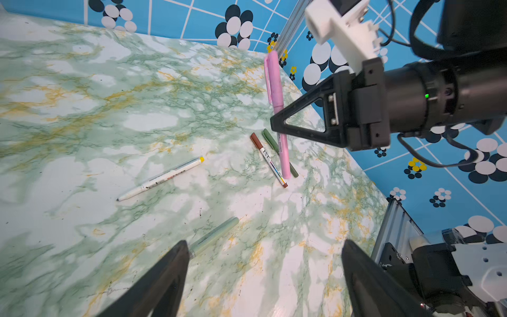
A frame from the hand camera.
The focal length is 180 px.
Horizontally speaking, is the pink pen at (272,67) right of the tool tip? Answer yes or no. yes
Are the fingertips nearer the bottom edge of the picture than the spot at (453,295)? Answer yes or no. no
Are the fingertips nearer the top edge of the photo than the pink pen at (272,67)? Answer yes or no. no
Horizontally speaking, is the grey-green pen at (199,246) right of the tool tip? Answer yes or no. no
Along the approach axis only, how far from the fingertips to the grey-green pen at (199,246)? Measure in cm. ~10.0 cm
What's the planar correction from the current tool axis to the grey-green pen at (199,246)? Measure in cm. left by 8.6 cm and down by 13.6 cm
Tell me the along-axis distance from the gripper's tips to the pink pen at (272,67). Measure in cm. ~14.1 cm
